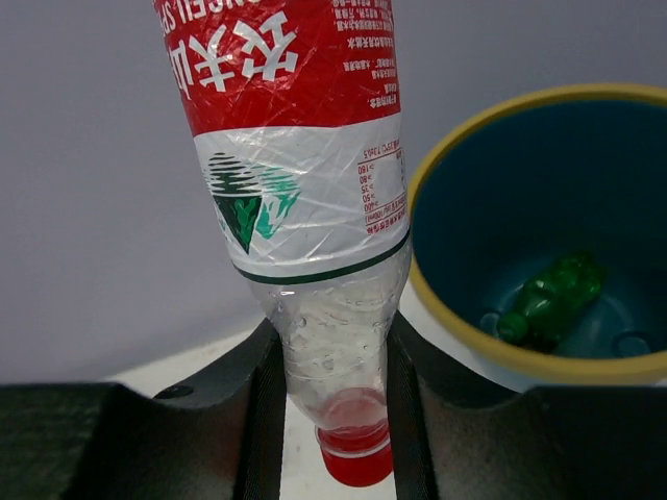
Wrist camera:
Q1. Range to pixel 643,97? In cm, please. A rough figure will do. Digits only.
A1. 32

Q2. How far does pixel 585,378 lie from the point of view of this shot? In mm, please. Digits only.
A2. 241

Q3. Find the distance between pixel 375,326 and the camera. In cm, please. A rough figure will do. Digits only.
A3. 11

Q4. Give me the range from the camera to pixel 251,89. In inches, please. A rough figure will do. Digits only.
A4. 3

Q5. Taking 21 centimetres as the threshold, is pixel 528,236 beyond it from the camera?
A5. yep

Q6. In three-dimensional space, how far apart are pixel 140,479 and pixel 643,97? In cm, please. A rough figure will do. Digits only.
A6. 41

